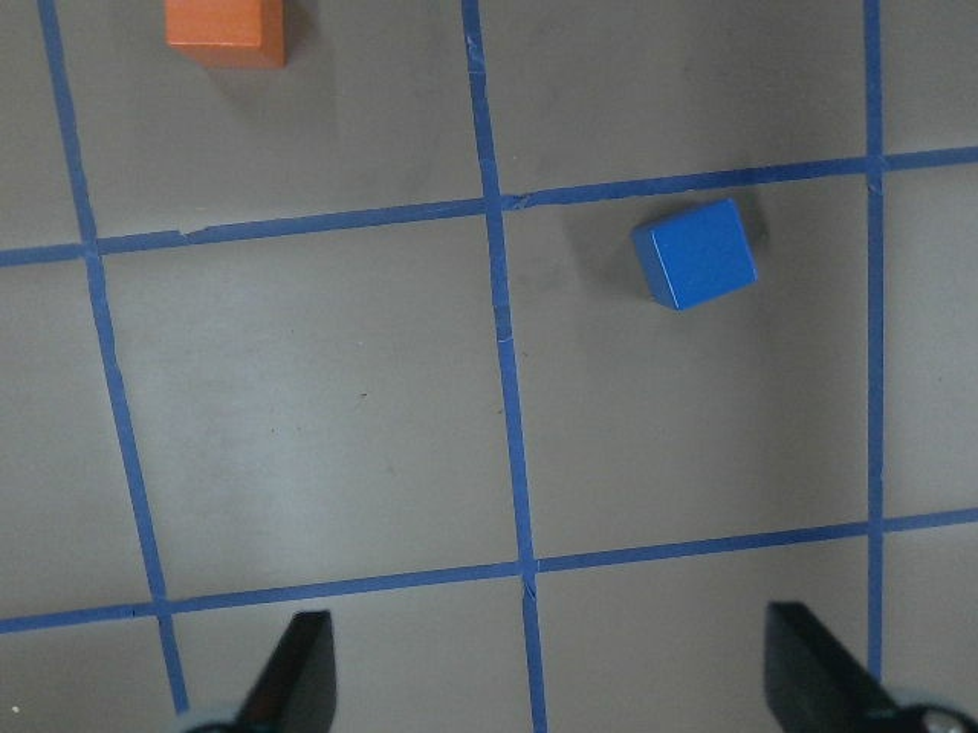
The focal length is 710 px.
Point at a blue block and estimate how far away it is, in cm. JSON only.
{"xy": [694, 255], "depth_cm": 39.4}
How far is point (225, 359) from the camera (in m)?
0.45
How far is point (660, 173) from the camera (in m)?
0.43
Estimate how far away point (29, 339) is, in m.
0.44
